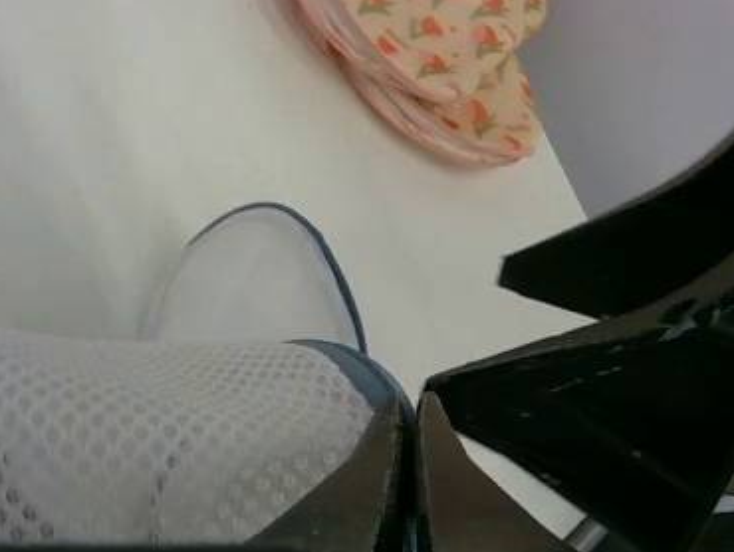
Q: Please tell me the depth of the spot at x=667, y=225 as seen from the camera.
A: I'd estimate 26 centimetres.
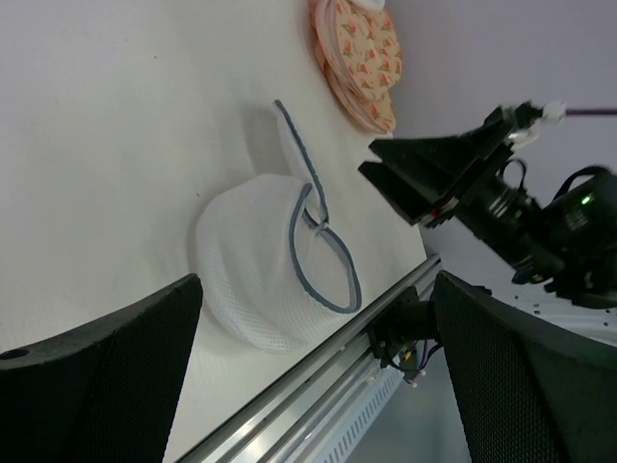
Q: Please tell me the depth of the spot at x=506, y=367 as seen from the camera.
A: I'd estimate 9 centimetres.
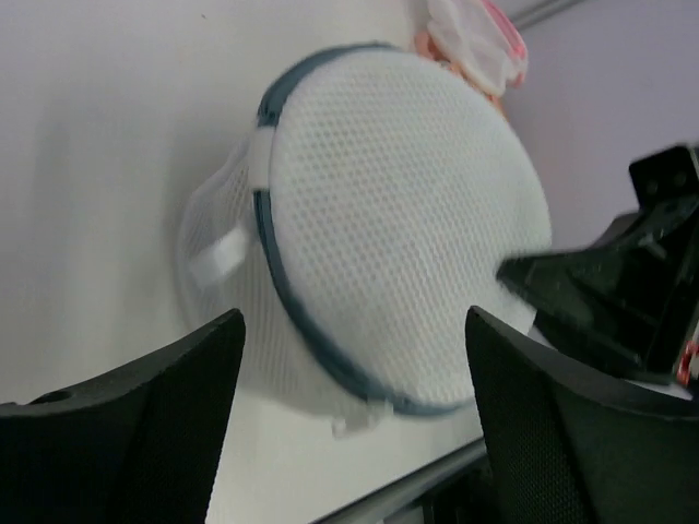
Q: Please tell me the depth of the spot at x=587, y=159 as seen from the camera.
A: I'd estimate 71 centimetres.
